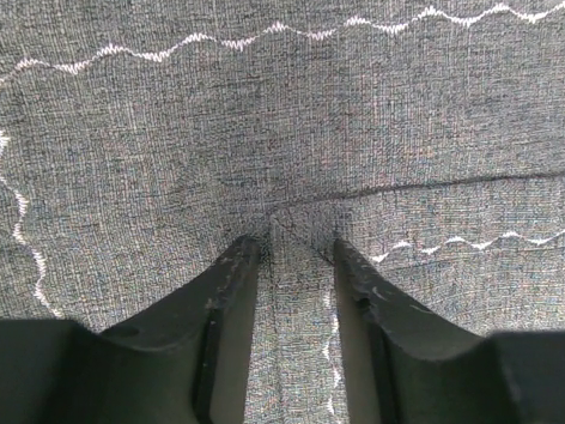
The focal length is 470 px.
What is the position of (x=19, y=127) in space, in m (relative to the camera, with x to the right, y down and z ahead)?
(-0.076, -0.025, 0.137)

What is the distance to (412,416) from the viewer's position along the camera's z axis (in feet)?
0.177

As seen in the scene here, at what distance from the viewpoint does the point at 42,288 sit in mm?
151

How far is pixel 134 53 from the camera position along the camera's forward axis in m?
0.132

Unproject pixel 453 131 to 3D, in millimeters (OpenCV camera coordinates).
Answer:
(55, -26, 147)

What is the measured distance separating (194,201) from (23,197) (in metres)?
0.050

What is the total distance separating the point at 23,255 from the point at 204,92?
75mm

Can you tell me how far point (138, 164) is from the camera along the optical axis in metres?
0.142

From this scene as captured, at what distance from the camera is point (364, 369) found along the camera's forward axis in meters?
0.070

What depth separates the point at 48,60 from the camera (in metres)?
0.131

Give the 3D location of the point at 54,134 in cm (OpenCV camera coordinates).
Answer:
(-6.7, -2.3, 13.9)

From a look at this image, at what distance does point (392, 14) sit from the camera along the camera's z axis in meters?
0.136

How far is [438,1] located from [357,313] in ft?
0.331

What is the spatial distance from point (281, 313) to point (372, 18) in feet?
0.327

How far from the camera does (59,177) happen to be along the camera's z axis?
14.1cm

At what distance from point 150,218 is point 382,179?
0.075m

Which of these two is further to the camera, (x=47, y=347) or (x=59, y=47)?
(x=59, y=47)

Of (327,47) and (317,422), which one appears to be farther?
(317,422)

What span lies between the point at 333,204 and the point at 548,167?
7.6cm

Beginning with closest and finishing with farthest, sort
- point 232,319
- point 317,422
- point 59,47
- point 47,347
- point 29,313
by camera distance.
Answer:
point 47,347 → point 232,319 → point 59,47 → point 29,313 → point 317,422

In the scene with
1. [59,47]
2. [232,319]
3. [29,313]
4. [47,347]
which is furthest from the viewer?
[29,313]

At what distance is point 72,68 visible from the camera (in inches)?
5.20

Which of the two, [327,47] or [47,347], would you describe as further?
[327,47]
